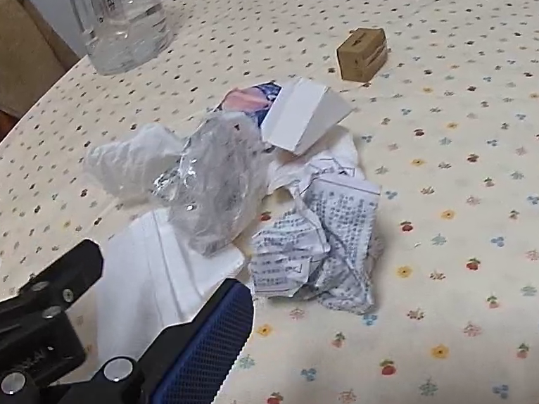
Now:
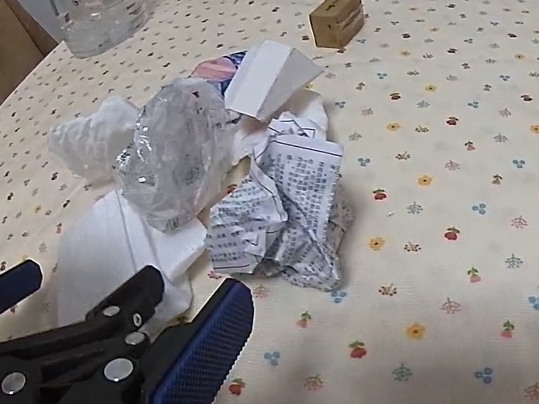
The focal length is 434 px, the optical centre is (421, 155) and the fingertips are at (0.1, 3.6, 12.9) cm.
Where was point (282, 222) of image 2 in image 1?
[324, 253]
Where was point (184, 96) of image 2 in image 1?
[228, 129]
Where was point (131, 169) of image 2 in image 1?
[180, 198]
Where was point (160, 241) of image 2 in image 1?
[196, 263]
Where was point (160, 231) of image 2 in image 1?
[199, 254]
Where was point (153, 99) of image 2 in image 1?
[197, 131]
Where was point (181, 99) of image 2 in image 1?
[225, 133]
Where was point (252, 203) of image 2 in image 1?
[297, 234]
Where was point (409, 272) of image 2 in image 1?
[434, 299]
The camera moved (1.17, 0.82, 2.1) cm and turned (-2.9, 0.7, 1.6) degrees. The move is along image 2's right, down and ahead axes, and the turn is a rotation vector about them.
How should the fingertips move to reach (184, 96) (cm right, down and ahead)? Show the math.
Same point in image 1: (228, 129)
Lens distortion: too large to triangulate
Depth: about 19.6 cm
Right of the camera: about -12.1 cm
Down from the camera: about -3.0 cm
From the fingertips = (right, down, depth) - fingertips = (-12.1, -3.0, 19.6) - (0.1, 3.6, 12.9) = (-12.2, -6.6, 6.7) cm
Would closing now pinch that exact spot? no
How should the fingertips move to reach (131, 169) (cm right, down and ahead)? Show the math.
Same point in image 1: (180, 198)
Lens distortion: too large to triangulate
Depth: about 19.9 cm
Right of the camera: about -15.9 cm
Down from the camera: about 0.8 cm
From the fingertips = (right, down, depth) - fingertips = (-15.9, 0.8, 19.9) - (0.1, 3.6, 12.9) = (-16.0, -2.8, 7.0) cm
Would closing now pinch that exact spot? no
